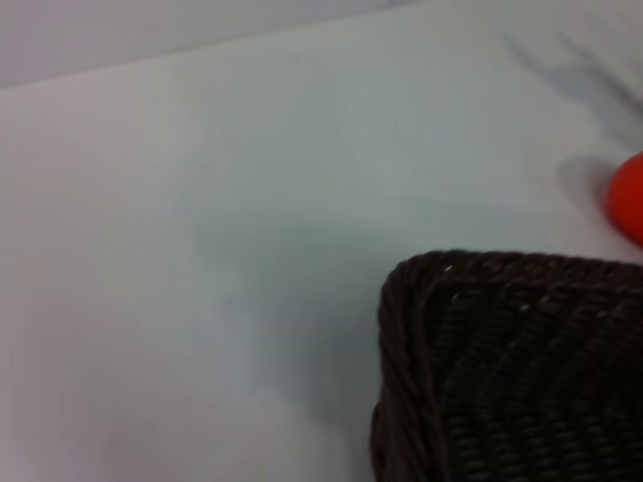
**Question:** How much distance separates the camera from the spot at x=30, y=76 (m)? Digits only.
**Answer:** 0.390

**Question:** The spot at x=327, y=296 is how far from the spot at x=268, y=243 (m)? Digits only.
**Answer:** 0.047

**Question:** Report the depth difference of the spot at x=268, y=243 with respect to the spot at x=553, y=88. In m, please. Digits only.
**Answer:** -0.140

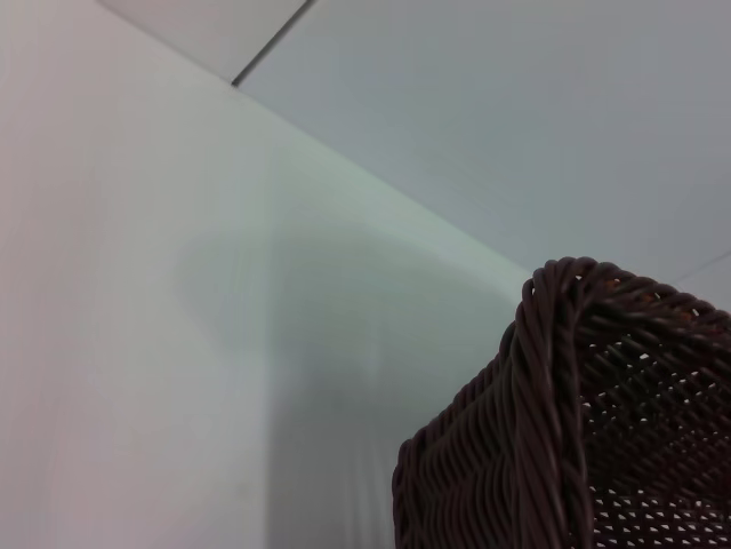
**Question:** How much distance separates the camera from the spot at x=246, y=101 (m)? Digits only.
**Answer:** 0.414

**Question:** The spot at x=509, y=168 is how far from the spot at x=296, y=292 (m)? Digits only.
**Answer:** 0.194

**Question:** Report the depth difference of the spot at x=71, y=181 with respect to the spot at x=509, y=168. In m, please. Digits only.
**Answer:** -0.181

